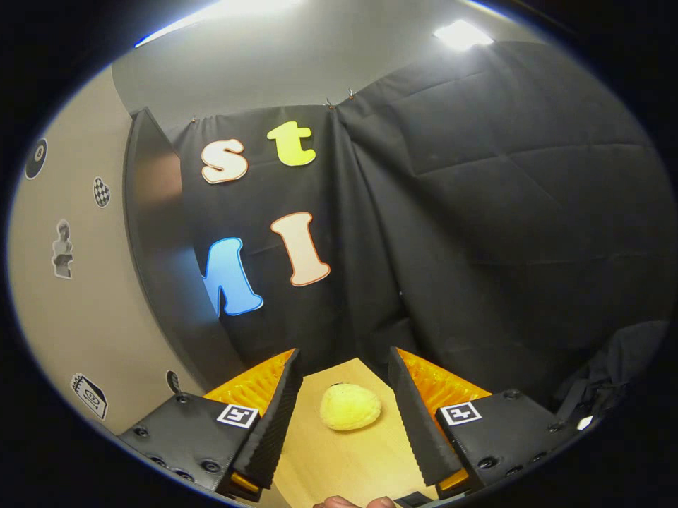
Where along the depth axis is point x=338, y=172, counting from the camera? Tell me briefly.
Estimated at 0.310 m.
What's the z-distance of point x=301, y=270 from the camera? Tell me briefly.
Maybe 0.283 m.
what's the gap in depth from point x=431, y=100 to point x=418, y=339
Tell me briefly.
0.080 m.
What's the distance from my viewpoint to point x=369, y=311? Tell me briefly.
About 0.300 m.
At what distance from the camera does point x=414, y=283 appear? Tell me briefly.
Maybe 0.274 m.
